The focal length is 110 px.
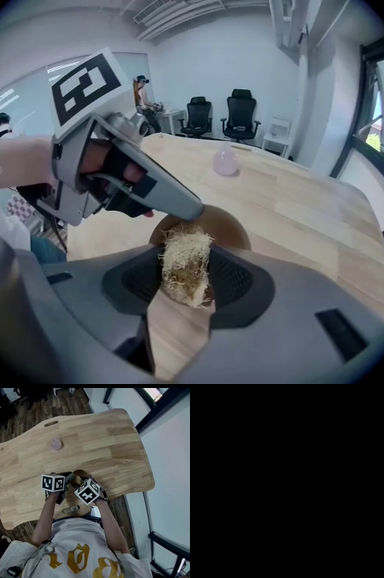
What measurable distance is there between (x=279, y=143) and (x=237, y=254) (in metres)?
2.088

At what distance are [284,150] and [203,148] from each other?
177.6 centimetres

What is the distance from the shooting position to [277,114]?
147.8 centimetres

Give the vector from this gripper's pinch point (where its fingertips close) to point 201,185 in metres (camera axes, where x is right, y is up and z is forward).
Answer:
(0.037, 0.069, 0.209)

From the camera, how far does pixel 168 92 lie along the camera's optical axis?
2234 millimetres

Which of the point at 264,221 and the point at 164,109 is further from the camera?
the point at 164,109

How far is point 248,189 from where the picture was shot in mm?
288

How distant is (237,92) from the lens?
1568mm

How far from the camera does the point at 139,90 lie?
1538 millimetres

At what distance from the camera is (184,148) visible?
536 mm

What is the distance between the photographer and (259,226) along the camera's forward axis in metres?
0.209

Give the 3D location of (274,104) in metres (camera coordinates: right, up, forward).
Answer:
(1.434, 1.495, 1.409)

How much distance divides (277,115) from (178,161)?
87.89 inches

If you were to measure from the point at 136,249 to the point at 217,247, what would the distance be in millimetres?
66

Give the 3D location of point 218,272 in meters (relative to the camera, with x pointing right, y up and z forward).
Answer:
(0.021, -0.063, 0.078)

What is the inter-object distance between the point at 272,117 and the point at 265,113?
5.44 inches

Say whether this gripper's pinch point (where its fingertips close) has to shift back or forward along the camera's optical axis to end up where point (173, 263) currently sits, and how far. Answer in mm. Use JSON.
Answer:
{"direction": "back", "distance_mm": 23}

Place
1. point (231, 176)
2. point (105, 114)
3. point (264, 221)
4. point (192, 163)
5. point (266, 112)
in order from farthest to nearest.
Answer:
point (266, 112) → point (192, 163) → point (231, 176) → point (264, 221) → point (105, 114)

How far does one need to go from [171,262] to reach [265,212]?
237mm

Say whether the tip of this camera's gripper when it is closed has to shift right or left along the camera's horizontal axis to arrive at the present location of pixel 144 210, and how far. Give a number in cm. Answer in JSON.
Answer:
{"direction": "left", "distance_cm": 5.1}

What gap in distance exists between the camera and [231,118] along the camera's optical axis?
184.0 cm

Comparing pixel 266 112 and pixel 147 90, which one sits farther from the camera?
pixel 147 90

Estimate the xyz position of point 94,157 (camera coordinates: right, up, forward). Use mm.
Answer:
(-73, 25, 66)

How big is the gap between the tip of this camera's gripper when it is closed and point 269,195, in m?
0.272

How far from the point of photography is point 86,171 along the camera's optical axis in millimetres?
68

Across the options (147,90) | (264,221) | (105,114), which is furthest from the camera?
(147,90)

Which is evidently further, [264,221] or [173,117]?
[173,117]
